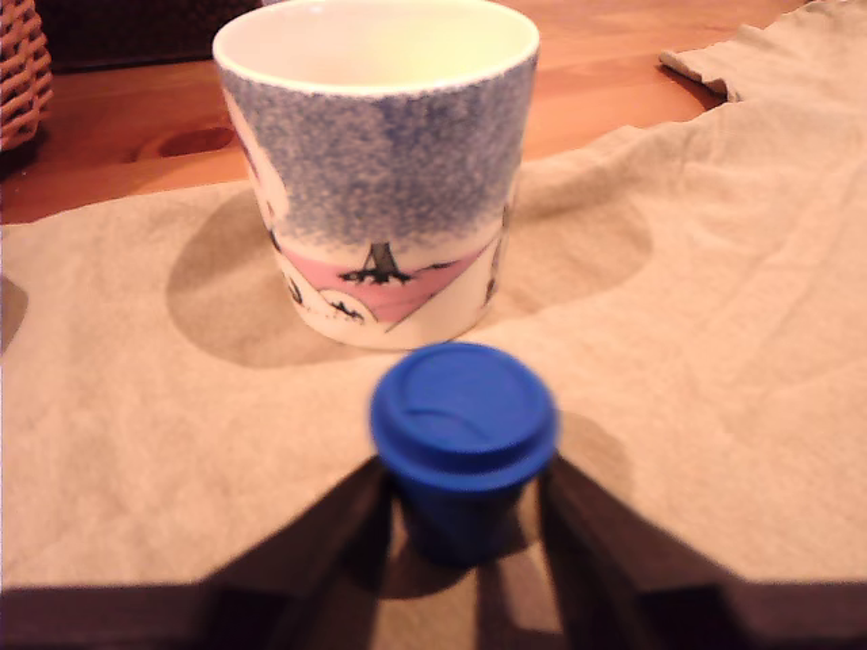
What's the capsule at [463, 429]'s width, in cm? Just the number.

3.1

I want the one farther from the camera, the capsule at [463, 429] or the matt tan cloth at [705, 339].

matt tan cloth

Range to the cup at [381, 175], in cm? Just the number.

13.9

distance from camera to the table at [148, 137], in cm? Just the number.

29.7

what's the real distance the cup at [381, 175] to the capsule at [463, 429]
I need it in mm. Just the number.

65

